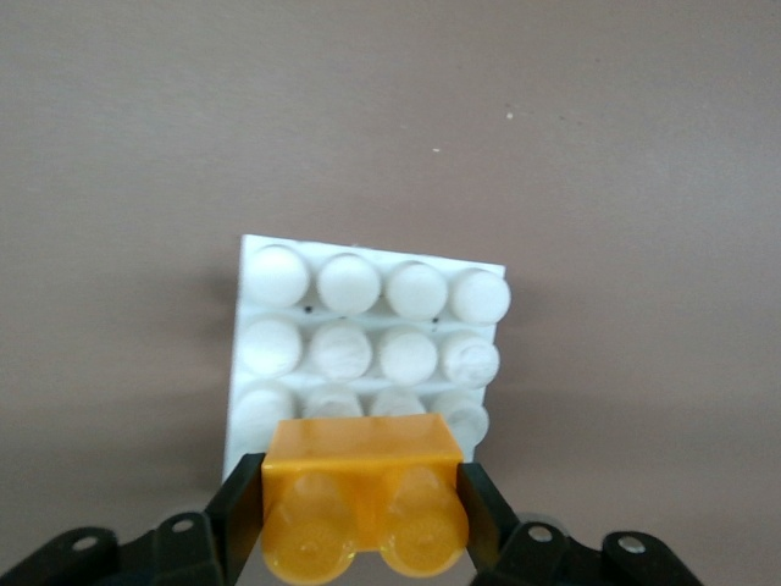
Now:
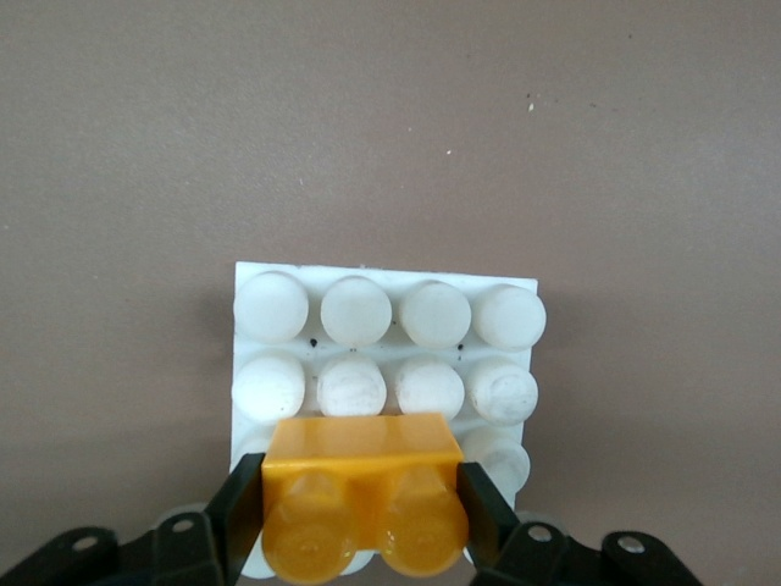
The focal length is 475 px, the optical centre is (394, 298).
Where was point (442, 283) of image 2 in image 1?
[424, 264]
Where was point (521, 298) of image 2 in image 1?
[490, 281]
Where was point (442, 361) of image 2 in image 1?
[420, 332]
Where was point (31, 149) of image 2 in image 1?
[59, 119]
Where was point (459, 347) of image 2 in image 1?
[435, 320]
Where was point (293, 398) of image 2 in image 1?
[291, 356]
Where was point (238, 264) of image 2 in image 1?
[246, 236]
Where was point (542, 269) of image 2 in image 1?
[509, 257]
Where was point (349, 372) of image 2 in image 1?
[341, 337]
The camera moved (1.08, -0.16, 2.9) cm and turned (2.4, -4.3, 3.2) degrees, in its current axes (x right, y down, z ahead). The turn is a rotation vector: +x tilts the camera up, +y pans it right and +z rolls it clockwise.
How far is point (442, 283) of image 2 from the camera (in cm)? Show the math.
Match in image 1: (424, 264)
Lens distortion: small
With the camera's turn undone = (424, 264) rotated by (-2.4, 4.3, -3.2) degrees = (459, 281)
Disparity in x = 459 - 442 = 17 px
Pixels from centre = 459 - 394 = 65 px
Depth = (focal length × move right - pixels from centre × move ahead) / disparity = (475 × 1.08 - 65 × 2.9) / 17 = (513 - 188.5) / 17 = 324.5 / 17 = 19.1 cm
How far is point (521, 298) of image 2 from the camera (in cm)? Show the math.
Match in image 1: (490, 281)
Lens distortion: small
With the camera's turn undone = (490, 281) rotated by (-2.4, 4.3, -3.2) degrees = (527, 294)
Disparity in x = 527 - 521 = 6 px, too small to triangulate
Estimated depth ≈ 19.6 cm
